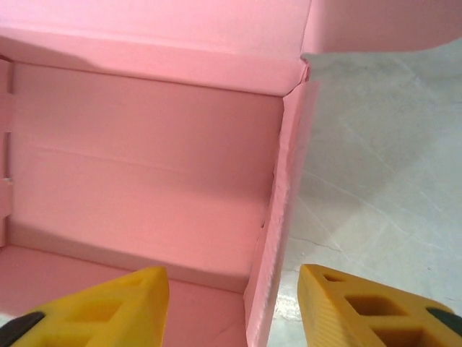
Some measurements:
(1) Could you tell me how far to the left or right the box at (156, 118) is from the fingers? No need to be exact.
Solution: 4 centimetres to the left
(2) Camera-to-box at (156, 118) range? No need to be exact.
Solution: approx. 14 centimetres
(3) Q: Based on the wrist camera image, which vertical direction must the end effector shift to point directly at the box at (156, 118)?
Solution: up
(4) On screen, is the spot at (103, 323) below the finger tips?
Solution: yes
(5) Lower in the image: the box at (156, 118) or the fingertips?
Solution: the fingertips
